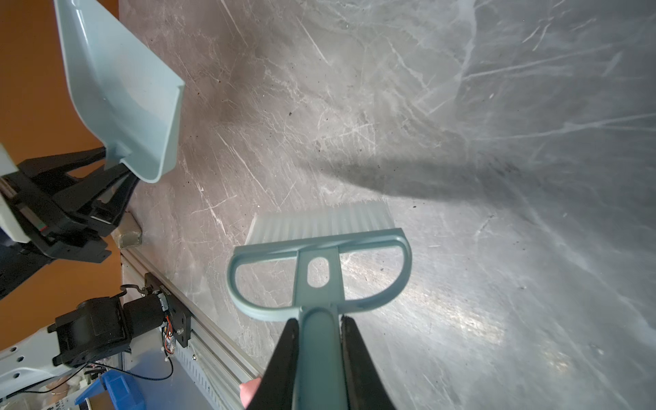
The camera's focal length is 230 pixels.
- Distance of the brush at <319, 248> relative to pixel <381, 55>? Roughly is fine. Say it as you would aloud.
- Fifteen centimetres.
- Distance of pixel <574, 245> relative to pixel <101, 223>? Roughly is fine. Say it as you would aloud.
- Thirty-eight centimetres.
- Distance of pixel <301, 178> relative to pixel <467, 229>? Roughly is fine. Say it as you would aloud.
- Fifteen centimetres.
